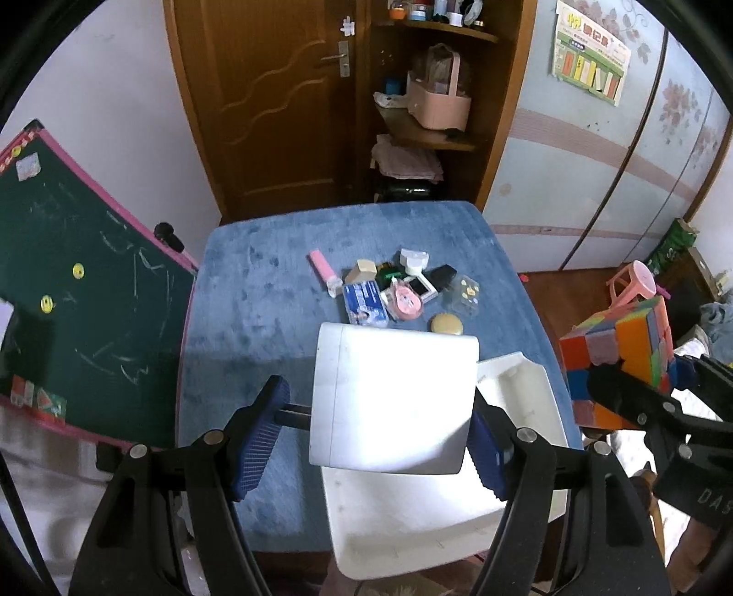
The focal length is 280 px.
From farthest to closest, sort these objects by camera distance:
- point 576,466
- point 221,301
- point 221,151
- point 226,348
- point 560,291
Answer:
point 560,291 → point 221,151 → point 221,301 → point 226,348 → point 576,466

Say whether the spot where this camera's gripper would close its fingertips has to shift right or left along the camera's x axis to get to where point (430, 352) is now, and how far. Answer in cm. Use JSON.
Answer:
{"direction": "right", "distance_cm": 2.1}

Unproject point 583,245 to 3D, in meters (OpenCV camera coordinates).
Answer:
(1.198, -0.336, 1.200)

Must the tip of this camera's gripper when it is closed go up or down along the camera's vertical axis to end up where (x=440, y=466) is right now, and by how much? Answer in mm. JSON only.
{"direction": "down", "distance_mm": 19}

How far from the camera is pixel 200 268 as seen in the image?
511mm

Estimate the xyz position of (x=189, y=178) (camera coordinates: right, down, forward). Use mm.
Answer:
(-847, -608, 1043)

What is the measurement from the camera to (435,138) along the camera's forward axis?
0.78 m

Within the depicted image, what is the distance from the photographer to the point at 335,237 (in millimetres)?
555

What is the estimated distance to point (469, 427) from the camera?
0.08 meters

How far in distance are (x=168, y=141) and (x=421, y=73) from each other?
103.5 cm

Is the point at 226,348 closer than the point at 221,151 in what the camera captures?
Yes

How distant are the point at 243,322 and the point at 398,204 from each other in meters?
0.42

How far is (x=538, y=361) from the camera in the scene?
411 mm

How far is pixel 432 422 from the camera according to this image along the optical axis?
0.08 metres

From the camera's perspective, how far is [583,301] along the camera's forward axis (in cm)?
128.0

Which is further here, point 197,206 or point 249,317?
point 197,206

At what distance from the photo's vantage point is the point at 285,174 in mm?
1357

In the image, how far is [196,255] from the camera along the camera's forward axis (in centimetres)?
117.0

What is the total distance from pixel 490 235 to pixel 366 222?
277mm

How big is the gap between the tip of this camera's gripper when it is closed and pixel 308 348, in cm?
31.1

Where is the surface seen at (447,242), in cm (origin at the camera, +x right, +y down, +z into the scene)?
(16.4, -13.2, 55.3)

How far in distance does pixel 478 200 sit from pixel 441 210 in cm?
38.7

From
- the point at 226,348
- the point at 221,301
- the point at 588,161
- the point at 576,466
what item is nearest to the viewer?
the point at 576,466

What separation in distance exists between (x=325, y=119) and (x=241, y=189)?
613 mm

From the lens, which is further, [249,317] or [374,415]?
[249,317]

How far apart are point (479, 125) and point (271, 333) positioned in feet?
2.84

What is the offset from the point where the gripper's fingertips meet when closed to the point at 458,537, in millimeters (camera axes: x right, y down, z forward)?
(120, 267, 132)
